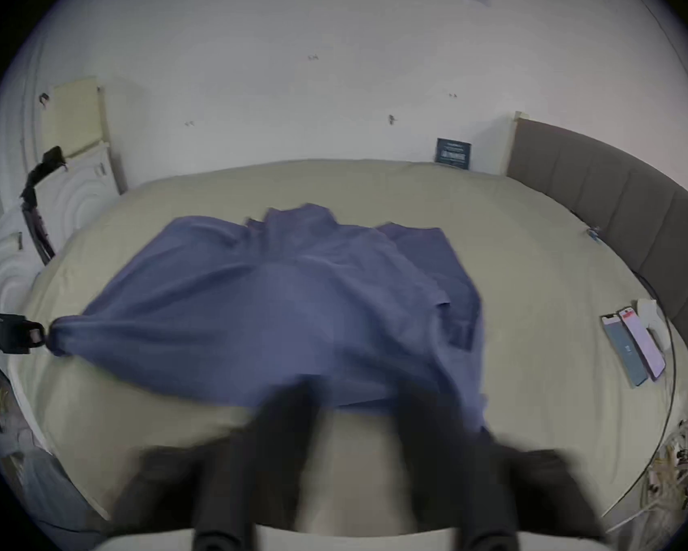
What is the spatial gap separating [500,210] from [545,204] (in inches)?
12.47

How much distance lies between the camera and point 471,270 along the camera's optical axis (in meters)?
0.323

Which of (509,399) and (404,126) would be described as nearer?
(509,399)

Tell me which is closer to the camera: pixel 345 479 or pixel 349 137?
pixel 345 479

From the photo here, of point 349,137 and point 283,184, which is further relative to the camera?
point 349,137

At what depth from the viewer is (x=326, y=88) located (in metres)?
0.775

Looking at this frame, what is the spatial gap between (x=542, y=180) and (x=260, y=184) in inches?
41.71

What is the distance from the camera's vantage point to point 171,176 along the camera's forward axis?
1.012 m

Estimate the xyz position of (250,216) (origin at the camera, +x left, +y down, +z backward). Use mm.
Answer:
(201, -125, -461)

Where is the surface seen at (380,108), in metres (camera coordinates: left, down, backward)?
(-0.146, -0.721, -0.821)

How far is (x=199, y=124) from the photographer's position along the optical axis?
848 millimetres

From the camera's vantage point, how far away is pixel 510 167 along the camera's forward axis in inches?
33.69

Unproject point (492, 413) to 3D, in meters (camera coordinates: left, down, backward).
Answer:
(-0.136, 0.129, -0.159)

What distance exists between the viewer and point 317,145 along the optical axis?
0.939m

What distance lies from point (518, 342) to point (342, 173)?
2.470 feet

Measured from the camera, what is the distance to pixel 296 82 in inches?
29.83

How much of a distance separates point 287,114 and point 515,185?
109.6 cm

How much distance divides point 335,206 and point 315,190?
134 millimetres

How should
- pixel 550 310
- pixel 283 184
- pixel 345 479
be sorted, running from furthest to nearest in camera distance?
1. pixel 283 184
2. pixel 550 310
3. pixel 345 479

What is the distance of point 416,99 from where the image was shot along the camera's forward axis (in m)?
0.778

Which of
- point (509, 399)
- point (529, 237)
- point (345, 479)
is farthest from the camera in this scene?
point (529, 237)

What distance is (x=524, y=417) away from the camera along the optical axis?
0.148m

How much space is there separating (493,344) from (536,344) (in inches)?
2.65
